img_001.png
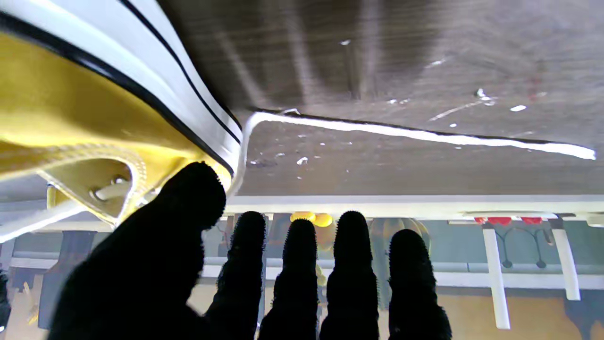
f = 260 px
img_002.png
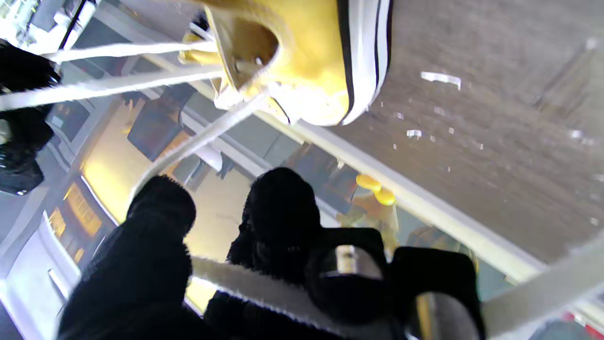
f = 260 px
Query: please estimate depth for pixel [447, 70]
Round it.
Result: 14 centimeters
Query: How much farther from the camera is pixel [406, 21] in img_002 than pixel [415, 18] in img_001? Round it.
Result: 3 centimeters
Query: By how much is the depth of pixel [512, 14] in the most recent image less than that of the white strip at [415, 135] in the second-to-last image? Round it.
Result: 11 centimeters
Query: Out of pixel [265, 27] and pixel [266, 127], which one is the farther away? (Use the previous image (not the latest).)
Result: pixel [266, 127]
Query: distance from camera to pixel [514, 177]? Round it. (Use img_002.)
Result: 20 centimeters
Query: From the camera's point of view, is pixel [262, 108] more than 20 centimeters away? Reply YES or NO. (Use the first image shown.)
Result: NO
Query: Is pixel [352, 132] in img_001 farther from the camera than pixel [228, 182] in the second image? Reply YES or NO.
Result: NO
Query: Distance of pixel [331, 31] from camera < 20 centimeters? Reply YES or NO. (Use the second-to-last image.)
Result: YES
